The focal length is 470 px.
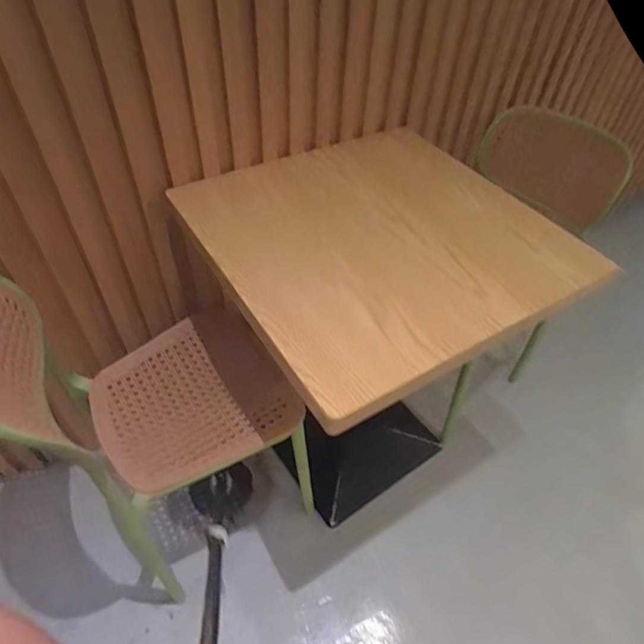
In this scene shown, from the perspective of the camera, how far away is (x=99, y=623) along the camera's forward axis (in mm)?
1031

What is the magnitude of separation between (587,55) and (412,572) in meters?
1.137

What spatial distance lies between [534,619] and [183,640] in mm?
806

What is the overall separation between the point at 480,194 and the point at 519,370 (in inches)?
33.18

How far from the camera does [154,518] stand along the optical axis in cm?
114.5

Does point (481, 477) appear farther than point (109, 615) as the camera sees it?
Yes

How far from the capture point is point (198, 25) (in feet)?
2.340

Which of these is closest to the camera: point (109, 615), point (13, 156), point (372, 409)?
point (372, 409)

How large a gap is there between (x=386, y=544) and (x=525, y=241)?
32.08 inches

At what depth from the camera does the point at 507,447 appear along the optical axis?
137.3 cm

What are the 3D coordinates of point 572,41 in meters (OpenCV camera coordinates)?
(0.373, -0.418, 0.702)

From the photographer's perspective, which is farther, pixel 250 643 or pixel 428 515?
pixel 428 515

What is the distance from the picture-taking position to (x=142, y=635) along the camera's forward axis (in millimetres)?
1022

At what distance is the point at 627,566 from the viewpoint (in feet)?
3.808

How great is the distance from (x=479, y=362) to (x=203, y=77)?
1.135 m

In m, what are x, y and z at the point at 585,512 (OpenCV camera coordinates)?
(0.717, 0.520, 1.258)

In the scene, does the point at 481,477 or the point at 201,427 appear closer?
the point at 201,427

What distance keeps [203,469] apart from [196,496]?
342 mm

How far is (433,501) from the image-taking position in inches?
48.43

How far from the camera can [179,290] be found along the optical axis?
4.520 feet

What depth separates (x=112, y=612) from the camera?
1049mm

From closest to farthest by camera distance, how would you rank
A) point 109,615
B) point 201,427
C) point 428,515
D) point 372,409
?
point 372,409
point 201,427
point 109,615
point 428,515

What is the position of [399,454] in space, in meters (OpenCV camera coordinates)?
(0.212, 0.364, 1.278)
